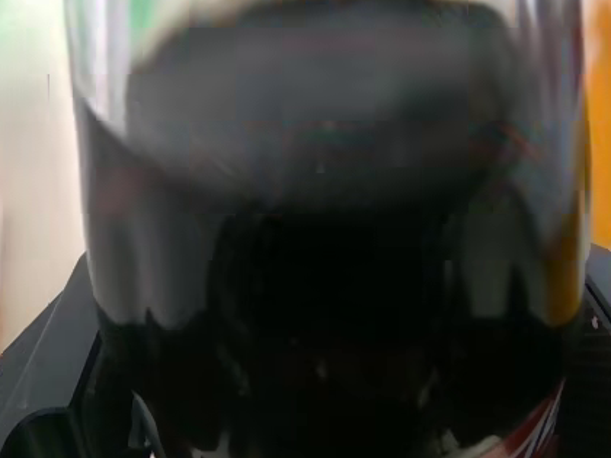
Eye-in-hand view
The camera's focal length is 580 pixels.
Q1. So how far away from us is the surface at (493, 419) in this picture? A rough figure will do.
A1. I'd estimate 0.06 m.

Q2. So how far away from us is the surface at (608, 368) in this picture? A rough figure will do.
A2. I'd estimate 0.07 m.

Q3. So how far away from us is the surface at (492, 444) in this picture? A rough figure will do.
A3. I'd estimate 0.06 m.

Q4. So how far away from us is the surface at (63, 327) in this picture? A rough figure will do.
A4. I'd estimate 0.07 m.

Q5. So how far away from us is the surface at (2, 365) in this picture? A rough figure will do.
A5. I'd estimate 0.06 m.

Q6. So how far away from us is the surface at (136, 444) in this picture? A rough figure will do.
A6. I'd estimate 0.07 m.

